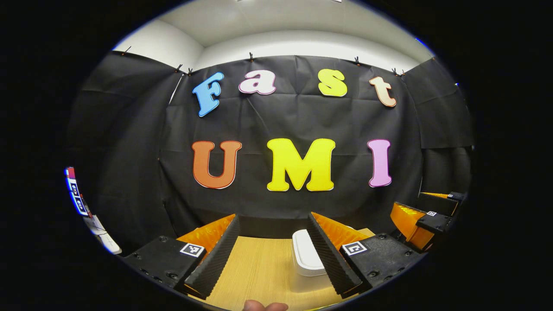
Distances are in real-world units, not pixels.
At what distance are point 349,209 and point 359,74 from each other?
0.990 meters

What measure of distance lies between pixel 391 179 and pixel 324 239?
0.776m

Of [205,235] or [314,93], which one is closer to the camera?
[205,235]

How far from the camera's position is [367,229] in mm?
589

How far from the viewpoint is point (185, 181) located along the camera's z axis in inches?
24.52

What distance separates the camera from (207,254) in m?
0.063

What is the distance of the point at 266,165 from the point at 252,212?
0.277 metres

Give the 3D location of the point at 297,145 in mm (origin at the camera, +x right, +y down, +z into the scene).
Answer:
(103, -71, 653)

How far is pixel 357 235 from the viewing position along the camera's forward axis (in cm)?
8.2

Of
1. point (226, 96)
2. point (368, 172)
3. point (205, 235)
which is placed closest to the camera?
point (205, 235)

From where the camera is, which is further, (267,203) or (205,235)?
(267,203)

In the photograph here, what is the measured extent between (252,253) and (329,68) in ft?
4.135

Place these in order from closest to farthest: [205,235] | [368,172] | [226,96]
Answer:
[205,235]
[368,172]
[226,96]

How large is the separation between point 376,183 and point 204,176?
2.990 ft

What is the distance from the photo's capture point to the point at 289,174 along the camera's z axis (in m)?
0.646

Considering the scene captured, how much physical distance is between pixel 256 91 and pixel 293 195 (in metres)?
0.657

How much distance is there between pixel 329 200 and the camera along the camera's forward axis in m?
0.642

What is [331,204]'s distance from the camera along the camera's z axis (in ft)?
2.095

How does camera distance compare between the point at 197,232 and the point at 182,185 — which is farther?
the point at 182,185

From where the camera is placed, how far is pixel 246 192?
2.091ft

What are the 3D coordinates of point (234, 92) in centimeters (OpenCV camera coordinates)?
(-23.9, -43.1, 68.4)

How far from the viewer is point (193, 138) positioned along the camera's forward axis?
0.656 meters

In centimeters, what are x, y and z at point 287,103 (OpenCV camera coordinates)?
(6.1, -32.5, 67.2)
